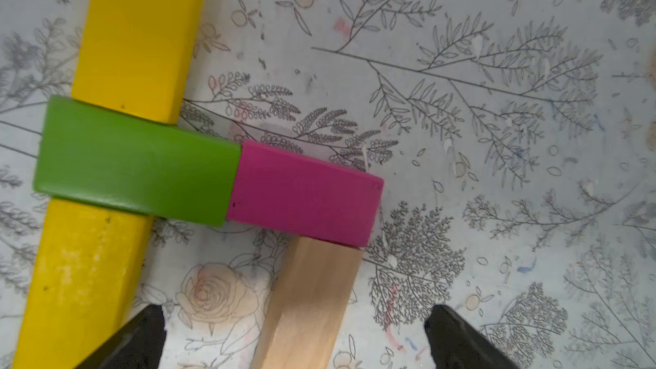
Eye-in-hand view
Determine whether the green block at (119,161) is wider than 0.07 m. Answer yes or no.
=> no
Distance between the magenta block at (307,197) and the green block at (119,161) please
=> 0.07 m
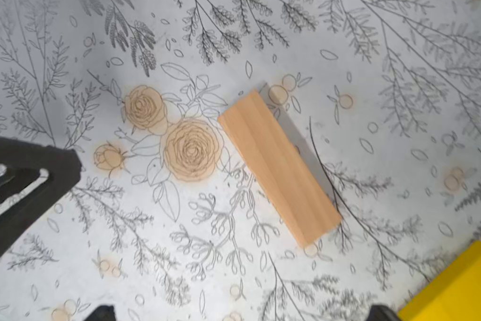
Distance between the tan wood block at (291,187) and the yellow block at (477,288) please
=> 0.12 m
